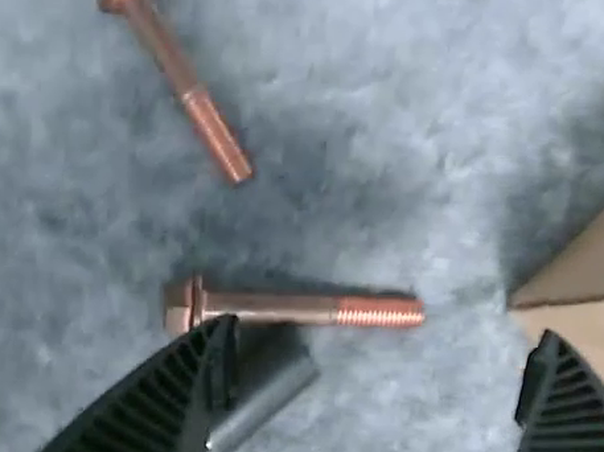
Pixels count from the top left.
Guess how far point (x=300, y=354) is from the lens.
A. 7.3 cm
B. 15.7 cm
B

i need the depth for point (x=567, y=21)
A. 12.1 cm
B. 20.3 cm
B

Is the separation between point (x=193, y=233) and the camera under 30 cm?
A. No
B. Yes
B

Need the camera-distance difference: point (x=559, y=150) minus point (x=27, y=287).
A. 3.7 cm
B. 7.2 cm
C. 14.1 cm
A

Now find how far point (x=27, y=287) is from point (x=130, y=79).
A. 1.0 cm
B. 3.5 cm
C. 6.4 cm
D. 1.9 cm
C

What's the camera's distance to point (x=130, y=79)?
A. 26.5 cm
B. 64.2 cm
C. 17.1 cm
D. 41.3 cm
C

